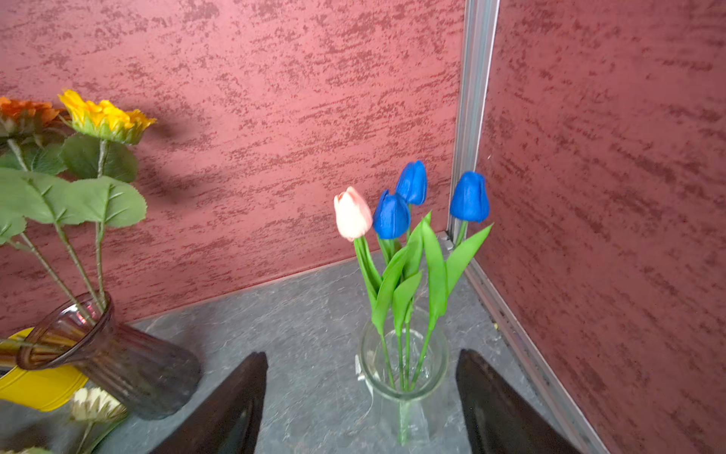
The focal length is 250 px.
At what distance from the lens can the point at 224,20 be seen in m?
0.32

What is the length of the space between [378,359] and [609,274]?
274 mm

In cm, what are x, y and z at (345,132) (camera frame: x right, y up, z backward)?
(-2.3, 14.3, -44.0)

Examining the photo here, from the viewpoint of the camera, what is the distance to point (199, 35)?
322mm

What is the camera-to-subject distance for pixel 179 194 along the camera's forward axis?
1.458ft

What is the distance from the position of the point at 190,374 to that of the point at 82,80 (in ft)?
1.43

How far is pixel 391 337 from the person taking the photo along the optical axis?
1.009ft

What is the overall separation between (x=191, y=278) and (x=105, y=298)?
0.23 meters

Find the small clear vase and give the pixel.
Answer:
(405,389)

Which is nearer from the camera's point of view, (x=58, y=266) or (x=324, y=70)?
(x=324, y=70)

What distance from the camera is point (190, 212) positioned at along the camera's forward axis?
0.47m

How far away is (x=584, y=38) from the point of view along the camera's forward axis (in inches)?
9.86

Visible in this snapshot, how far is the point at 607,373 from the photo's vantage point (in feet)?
1.04

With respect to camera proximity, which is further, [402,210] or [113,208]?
[113,208]

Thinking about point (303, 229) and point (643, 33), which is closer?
point (643, 33)

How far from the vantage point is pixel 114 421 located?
418 mm

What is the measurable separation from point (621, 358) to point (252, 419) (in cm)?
40.9

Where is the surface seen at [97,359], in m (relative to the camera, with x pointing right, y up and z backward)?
(-0.338, -0.167, -0.330)
